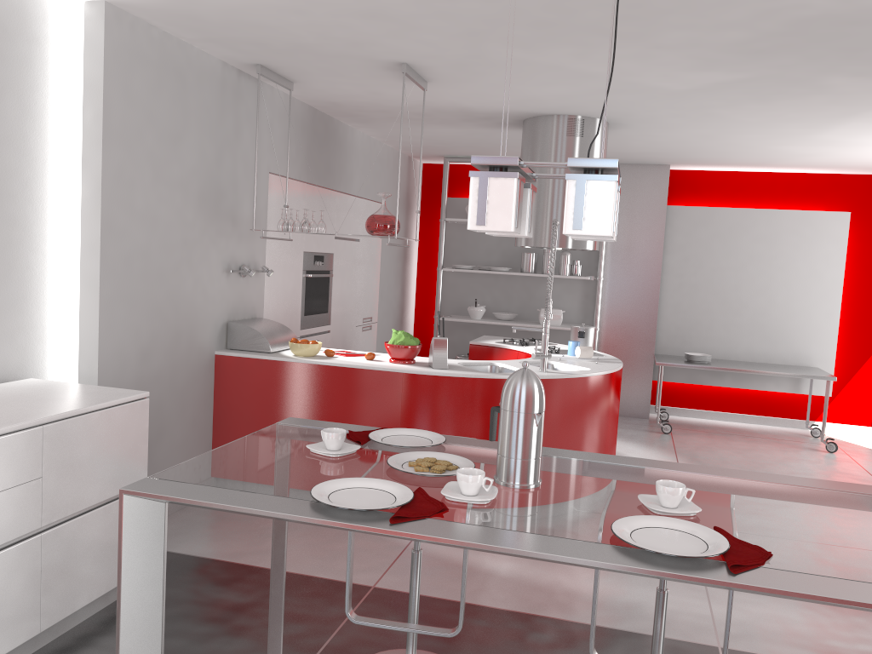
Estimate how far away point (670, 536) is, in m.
1.43
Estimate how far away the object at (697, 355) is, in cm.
728.0
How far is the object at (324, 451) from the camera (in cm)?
195.2
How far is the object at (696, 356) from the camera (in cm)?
728.0
